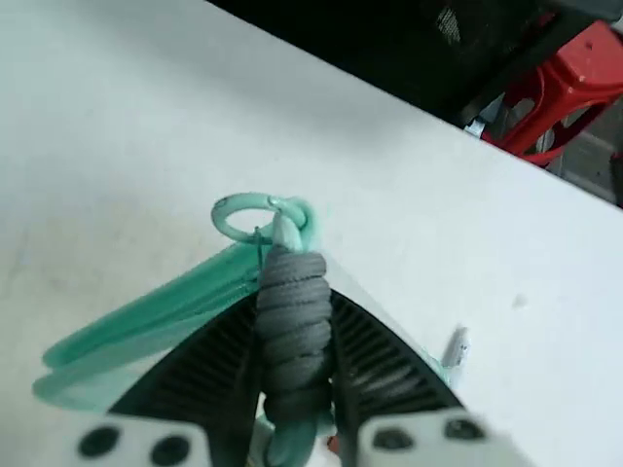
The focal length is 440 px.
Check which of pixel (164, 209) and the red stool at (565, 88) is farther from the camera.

red stool at (565, 88)

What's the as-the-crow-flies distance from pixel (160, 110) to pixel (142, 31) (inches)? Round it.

3

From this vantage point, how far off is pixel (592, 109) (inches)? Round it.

42

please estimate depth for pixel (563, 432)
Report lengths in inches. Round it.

15

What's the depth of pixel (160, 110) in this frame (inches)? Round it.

16

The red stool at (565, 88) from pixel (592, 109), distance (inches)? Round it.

8

